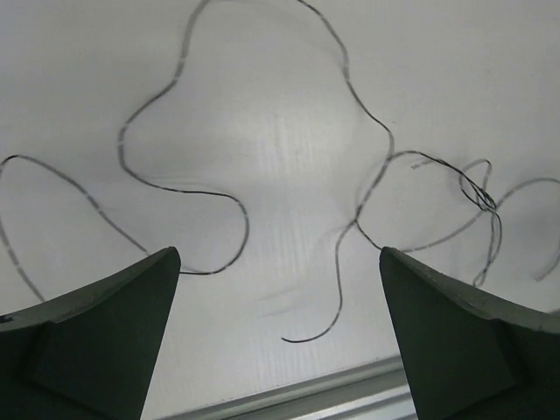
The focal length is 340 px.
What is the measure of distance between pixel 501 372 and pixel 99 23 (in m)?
0.272

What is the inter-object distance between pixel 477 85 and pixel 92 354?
335mm

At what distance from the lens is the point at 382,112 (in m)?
0.274

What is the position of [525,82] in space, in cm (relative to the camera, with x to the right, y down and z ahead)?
(23.1, -12.3, 29.2)

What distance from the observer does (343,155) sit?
27.7 cm

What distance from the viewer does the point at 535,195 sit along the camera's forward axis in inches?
12.76

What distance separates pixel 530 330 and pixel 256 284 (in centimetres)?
23.9

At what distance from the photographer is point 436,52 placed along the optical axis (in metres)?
0.270

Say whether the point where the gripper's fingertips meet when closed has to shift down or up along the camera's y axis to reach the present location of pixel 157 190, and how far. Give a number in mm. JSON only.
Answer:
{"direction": "up", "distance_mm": 39}

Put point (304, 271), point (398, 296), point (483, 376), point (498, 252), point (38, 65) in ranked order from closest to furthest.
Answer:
point (483, 376)
point (398, 296)
point (38, 65)
point (304, 271)
point (498, 252)

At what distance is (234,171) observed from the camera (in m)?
0.263

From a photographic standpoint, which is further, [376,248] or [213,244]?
[376,248]

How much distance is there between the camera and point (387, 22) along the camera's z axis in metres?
0.257

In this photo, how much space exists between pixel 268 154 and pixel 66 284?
180 millimetres

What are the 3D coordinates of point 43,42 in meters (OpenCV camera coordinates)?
(-0.142, -0.114, 0.219)

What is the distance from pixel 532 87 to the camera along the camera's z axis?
0.968ft

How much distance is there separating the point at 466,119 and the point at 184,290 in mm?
282

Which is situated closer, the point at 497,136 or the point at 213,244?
the point at 213,244

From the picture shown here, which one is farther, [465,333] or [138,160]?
[138,160]

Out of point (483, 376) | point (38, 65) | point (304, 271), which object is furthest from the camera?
point (304, 271)

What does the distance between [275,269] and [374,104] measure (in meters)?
0.158

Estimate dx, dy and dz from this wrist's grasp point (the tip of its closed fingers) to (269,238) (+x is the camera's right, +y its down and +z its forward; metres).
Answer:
(0.002, -0.002, 0.132)

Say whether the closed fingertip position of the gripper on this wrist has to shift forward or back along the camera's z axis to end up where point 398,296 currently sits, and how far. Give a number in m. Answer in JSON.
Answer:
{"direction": "back", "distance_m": 0.023}

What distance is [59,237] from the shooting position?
0.249 m

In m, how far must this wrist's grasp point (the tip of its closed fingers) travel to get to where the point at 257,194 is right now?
0.127

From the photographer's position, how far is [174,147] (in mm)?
250

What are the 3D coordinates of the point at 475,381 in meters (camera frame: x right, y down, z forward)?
(0.047, 0.036, 0.075)
